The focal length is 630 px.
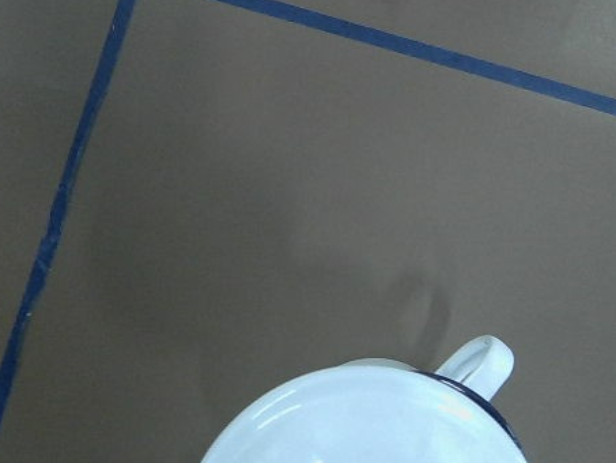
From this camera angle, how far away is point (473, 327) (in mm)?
365

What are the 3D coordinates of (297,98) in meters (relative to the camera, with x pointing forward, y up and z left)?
(0.373, 0.078, 0.006)

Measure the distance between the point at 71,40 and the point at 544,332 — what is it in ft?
1.067

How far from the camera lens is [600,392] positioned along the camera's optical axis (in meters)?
0.363

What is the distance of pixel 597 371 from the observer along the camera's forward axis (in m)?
0.364

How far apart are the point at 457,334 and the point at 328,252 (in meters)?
0.089

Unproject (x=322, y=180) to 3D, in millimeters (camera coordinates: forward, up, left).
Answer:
(370, 30, -9)

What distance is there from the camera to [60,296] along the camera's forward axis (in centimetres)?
36.4

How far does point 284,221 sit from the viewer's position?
1.208ft

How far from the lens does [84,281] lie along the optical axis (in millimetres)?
365

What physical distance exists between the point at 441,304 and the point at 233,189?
13.8 centimetres

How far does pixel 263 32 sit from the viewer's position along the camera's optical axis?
375 millimetres

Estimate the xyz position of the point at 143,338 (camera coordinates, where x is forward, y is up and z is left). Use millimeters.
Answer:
(363, -61, 94)

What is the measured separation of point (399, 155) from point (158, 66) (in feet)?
0.494

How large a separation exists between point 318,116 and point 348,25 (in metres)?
0.058

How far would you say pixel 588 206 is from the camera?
37.0 cm

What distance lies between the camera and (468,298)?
0.366 metres

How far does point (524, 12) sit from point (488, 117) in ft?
0.223
